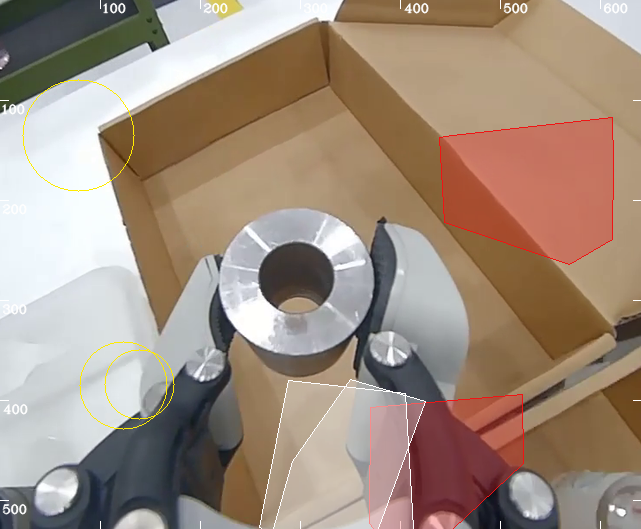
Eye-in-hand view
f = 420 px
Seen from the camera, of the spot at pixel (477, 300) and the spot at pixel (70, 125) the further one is the spot at pixel (70, 125).
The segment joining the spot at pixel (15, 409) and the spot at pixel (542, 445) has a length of 357 mm.
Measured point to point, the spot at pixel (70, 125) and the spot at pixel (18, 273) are 179 mm apart.
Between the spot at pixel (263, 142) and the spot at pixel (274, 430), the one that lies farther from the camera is the spot at pixel (263, 142).
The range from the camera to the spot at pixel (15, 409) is 291 mm.
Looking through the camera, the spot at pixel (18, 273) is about 363 mm away.
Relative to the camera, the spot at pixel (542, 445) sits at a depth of 240 mm.
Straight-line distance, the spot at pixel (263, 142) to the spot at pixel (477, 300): 230 mm.
